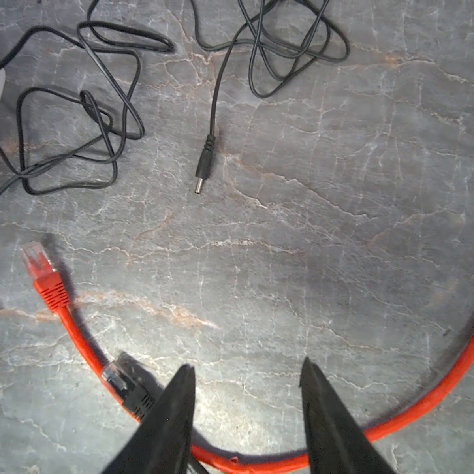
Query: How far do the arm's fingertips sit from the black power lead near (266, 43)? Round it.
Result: ~19 cm
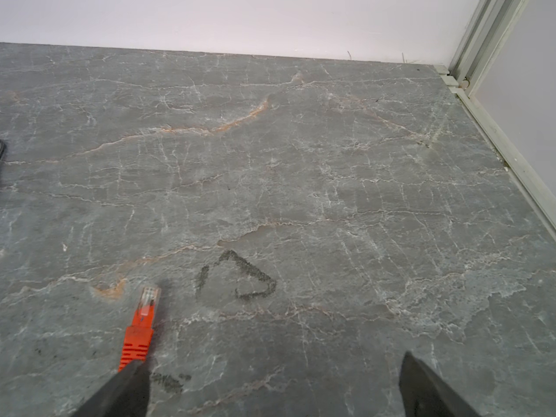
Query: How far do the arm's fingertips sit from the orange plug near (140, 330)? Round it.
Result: ~9 cm
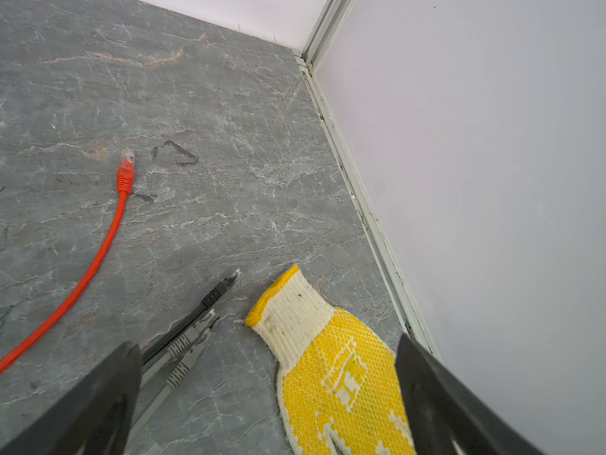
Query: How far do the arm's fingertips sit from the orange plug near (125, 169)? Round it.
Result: ~24 cm
